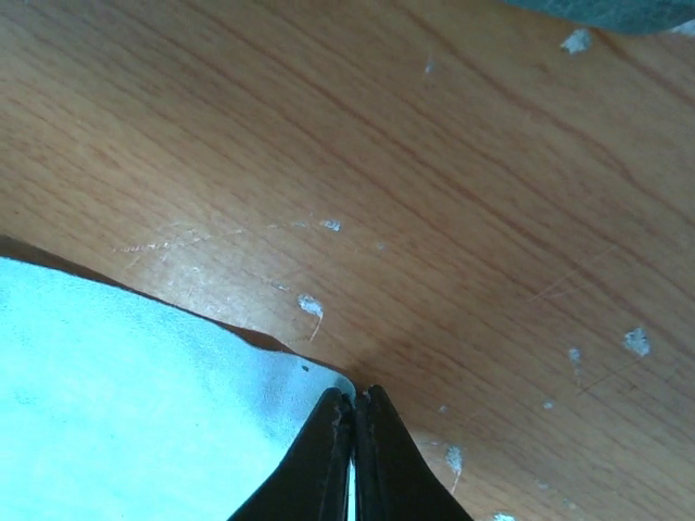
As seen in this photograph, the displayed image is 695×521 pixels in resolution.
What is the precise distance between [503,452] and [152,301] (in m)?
0.087

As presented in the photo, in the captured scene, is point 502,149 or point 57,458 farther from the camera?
point 57,458

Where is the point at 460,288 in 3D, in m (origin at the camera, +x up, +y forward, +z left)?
(-0.006, 0.088, -0.023)

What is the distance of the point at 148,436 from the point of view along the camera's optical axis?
104 mm

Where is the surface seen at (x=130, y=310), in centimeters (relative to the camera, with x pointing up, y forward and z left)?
(-1.2, 9.7, 5.0)

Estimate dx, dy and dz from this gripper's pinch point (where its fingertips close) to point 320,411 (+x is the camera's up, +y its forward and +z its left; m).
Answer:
(0.004, -0.018, 0.006)

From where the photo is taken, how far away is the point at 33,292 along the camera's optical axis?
0.099m

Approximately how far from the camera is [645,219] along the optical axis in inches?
3.16

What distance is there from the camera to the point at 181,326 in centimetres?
9.7

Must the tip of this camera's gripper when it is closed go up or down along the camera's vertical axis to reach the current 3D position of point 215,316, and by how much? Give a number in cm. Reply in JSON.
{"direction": "up", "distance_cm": 2.0}

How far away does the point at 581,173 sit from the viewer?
0.080m

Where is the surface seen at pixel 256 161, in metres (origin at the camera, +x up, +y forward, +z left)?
(0.020, 0.087, 0.018)

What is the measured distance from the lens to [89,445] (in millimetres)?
107

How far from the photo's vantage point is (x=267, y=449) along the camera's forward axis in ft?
0.332

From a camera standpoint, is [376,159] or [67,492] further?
[67,492]

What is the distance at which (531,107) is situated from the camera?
7.8 centimetres

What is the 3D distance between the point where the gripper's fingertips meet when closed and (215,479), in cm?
4.2

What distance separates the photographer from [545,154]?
8.0cm

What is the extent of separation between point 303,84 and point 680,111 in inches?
2.71

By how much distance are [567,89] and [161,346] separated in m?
0.100

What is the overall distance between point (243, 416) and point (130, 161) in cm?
6.3

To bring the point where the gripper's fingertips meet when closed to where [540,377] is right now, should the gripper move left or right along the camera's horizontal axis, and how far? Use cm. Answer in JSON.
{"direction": "right", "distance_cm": 4.0}

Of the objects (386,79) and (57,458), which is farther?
(57,458)

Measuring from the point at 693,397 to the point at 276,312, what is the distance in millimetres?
89

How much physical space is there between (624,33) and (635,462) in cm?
8.8
